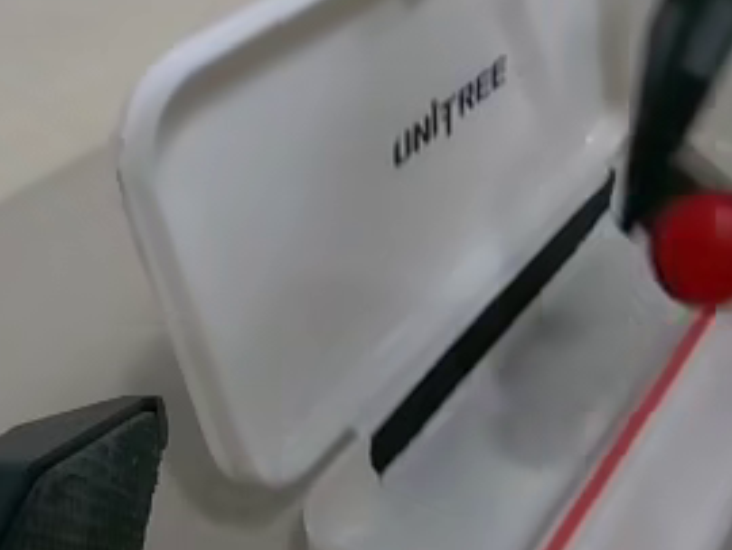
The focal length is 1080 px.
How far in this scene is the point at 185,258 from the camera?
17.7 cm

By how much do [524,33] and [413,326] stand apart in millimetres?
80

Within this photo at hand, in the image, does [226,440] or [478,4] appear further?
[478,4]

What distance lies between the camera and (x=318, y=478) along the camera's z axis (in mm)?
208

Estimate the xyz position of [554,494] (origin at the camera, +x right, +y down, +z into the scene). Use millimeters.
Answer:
(40, 47, 223)

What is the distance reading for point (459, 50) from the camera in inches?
9.59

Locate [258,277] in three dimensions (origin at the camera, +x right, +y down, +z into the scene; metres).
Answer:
(-0.019, 0.001, 0.196)

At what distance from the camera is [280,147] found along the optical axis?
0.199 metres

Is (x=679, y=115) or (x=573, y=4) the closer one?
(x=679, y=115)

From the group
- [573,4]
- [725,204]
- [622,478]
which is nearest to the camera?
[725,204]

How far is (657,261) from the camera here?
19.3cm

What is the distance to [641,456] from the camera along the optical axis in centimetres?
23.0

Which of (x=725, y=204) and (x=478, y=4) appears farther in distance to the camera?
(x=478, y=4)

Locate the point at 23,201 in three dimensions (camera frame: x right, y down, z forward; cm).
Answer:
(-10.5, -2.2, 34.3)

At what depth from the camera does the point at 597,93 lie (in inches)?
11.90

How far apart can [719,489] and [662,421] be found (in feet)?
0.075

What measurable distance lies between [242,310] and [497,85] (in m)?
0.100

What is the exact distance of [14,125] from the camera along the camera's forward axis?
0.386m

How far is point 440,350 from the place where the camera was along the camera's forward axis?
238 mm

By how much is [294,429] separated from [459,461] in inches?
1.78

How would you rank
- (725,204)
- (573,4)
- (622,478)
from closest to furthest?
(725,204)
(622,478)
(573,4)

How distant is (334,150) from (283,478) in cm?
6.4

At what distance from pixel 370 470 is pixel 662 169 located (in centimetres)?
8.4
